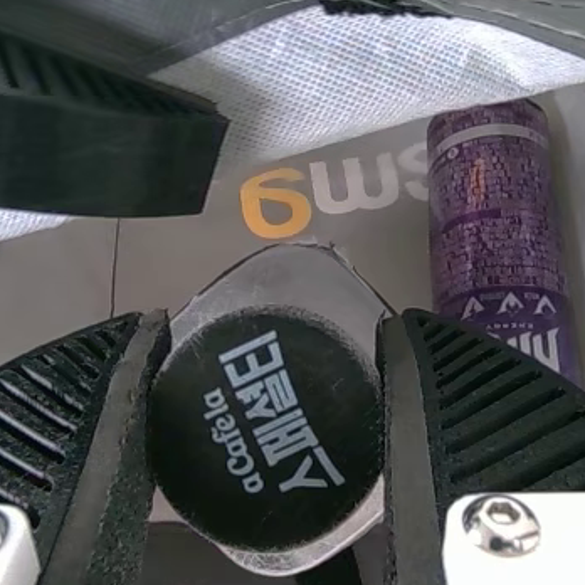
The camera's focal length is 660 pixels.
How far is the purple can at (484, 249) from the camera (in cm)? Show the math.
True span ≈ 6.0 cm
Opposite edges: (430, 256), (560, 240)
Span in pixels = √((560 − 430)² + (256 − 240)²) = 131 px
Depth = focal length × true span ÷ span in pixels = 660 × 6.0 ÷ 131 = 30.2 cm
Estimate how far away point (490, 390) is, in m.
0.092
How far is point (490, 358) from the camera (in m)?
0.101
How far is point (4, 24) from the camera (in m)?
0.130
